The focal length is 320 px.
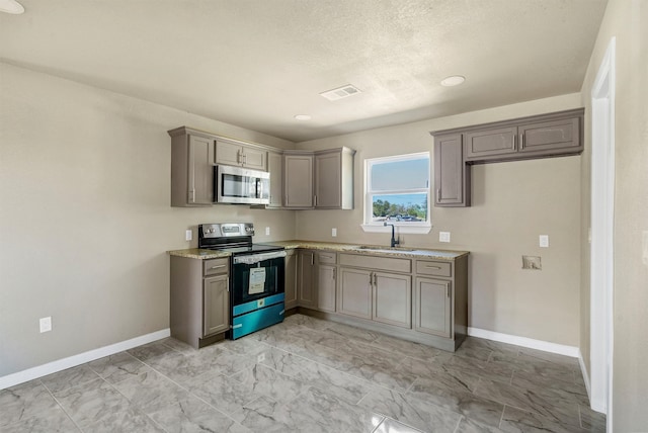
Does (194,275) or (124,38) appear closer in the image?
(124,38)

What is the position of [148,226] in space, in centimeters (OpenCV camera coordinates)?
(-187, 10, 347)

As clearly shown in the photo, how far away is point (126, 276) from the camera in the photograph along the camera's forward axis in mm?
3303

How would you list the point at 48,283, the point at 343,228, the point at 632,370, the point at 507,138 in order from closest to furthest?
the point at 632,370
the point at 48,283
the point at 507,138
the point at 343,228

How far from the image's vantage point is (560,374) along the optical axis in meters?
2.80

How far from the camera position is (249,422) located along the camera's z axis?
2.13 meters

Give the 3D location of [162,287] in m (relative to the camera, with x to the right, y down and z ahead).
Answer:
(-1.79, 0.79, 3.59)

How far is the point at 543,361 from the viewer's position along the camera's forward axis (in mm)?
3047

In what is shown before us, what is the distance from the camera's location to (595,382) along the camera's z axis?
2283 millimetres

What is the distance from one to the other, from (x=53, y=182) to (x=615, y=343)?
4.04 m

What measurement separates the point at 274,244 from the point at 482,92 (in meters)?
3.08

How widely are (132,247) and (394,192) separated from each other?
10.4 ft

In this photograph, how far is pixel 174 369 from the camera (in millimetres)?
2842

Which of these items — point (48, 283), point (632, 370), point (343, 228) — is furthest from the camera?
point (343, 228)

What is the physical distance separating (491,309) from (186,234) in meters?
3.57

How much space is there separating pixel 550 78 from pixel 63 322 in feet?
15.7

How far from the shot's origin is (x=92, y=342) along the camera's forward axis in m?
3.05

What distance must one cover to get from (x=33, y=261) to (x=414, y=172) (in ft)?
13.2

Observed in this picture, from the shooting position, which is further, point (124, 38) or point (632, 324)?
point (124, 38)

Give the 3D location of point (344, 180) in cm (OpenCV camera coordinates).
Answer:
(29, -51, 457)

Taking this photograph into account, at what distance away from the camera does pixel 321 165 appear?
4.71 meters

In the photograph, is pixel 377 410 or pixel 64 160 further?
pixel 64 160

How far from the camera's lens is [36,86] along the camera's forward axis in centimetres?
272
